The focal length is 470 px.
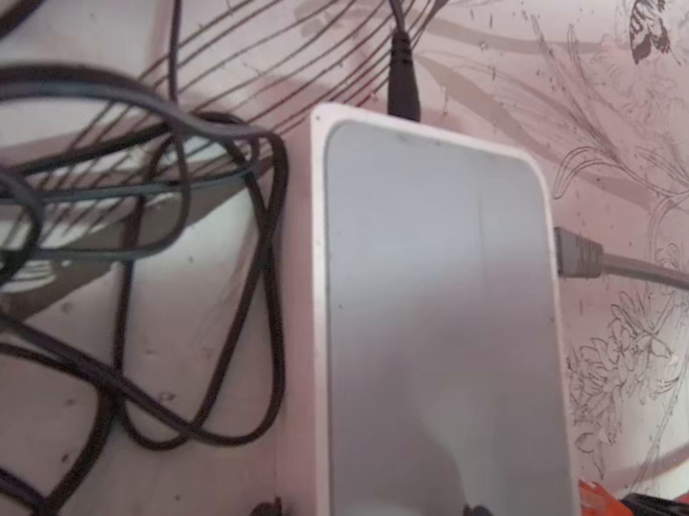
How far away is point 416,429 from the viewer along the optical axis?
0.303ft

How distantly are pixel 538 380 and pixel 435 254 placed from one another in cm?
4.2

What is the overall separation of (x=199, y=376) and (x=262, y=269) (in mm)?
25

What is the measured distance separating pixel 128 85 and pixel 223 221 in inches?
1.20

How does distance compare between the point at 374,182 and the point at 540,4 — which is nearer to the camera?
the point at 374,182

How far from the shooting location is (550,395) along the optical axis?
0.115 meters

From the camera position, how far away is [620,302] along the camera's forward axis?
0.193m

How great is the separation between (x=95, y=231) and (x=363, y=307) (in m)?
0.052

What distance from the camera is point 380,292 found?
9.3cm

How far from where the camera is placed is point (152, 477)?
0.293 feet

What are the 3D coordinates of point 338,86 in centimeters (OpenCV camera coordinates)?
(-0.1, -4.3, 12.9)

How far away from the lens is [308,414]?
8.6cm

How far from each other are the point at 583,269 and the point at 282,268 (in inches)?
4.82

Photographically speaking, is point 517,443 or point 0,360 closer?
point 0,360

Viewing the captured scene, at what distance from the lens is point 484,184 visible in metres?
0.114

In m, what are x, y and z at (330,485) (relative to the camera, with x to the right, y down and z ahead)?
(-0.002, 0.037, 0.082)

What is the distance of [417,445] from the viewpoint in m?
0.092

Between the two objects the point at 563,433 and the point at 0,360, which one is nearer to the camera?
the point at 0,360

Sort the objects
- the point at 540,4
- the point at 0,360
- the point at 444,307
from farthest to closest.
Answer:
the point at 540,4 > the point at 444,307 > the point at 0,360

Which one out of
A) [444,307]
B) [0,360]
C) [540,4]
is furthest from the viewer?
[540,4]

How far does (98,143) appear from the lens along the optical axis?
0.094 meters

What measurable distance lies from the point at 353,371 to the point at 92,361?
4.6cm

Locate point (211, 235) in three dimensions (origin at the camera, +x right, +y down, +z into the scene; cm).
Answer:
(-2.8, -0.4, 10.3)
